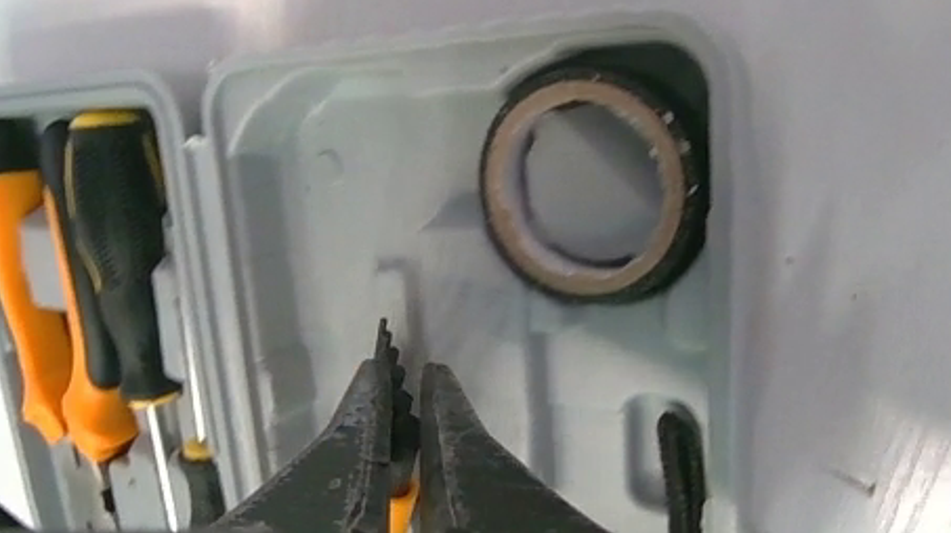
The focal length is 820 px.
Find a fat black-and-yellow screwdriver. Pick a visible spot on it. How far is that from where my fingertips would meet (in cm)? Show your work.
Where the fingertips would meet: pixel (407, 378), depth ~ 14.9 cm
Fat black-and-yellow screwdriver: pixel (114, 175), depth ~ 21.8 cm
Ahead = object depth - fingertip depth = 21.8 - 14.9 = 6.9 cm
Right of the fingertips ~ -7.9 cm
Down from the fingertips ~ -4.6 cm
Distance = sqrt(ahead**2 + right**2 + down**2) = sqrt(6.9**2 + (-7.9)**2 + (-4.6)**2) = 11.5 cm
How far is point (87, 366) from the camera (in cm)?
25.0
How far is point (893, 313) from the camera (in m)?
0.137
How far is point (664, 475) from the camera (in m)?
0.161
